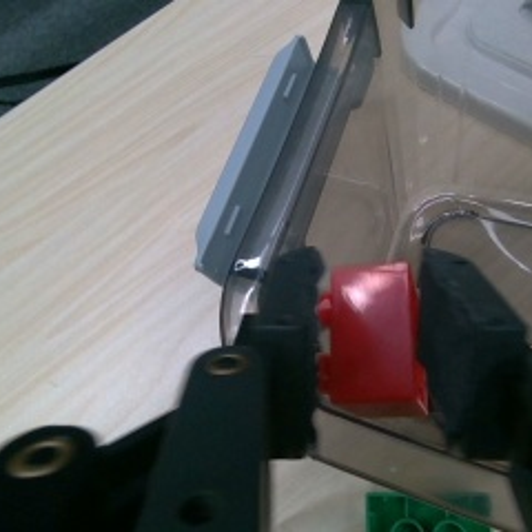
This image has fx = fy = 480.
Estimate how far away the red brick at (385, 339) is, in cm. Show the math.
True size: about 1.8 cm
Opposite edges: (332, 341), (418, 338)
Apparent size = sqrt((418 - 332)^2 + (341 - 338)^2) = 86 px
Depth = focal length * true size / apparent size = 480 * 1.8 / 86 = 10.0 cm
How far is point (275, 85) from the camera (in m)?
0.16
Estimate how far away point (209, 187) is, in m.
0.29
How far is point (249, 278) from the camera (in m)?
0.11
